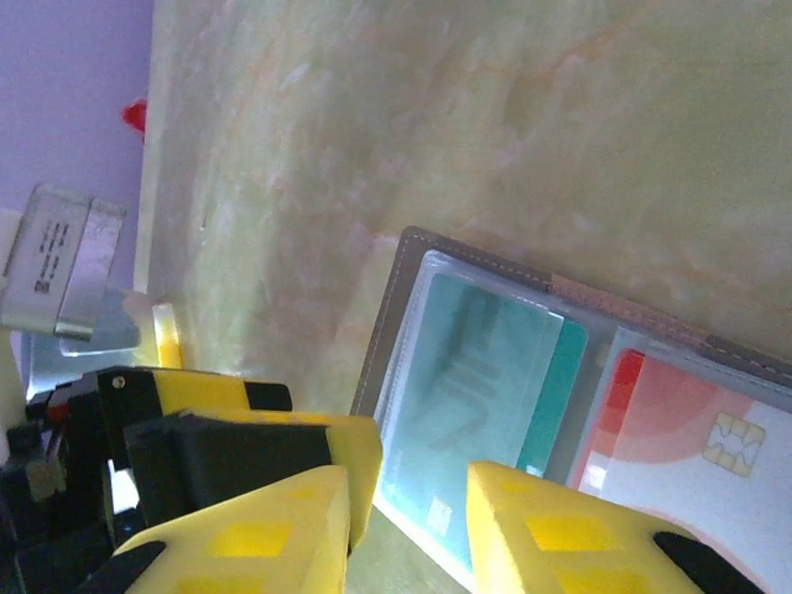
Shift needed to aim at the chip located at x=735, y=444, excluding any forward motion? 69 mm to the right, 2 mm up
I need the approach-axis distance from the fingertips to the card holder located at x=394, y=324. 104 mm
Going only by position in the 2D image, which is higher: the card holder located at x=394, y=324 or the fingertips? the card holder located at x=394, y=324
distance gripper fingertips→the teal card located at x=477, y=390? 63 mm
